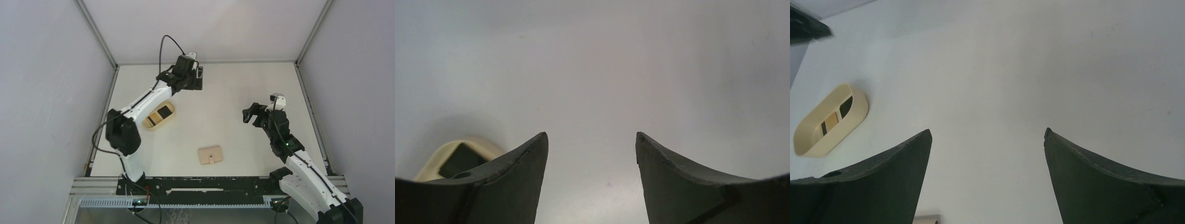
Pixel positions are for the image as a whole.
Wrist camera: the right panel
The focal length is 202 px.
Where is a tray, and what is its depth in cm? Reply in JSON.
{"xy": [863, 103], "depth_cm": 44.5}
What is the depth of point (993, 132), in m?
0.330
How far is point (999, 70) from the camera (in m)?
0.363
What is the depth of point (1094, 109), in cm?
28.4
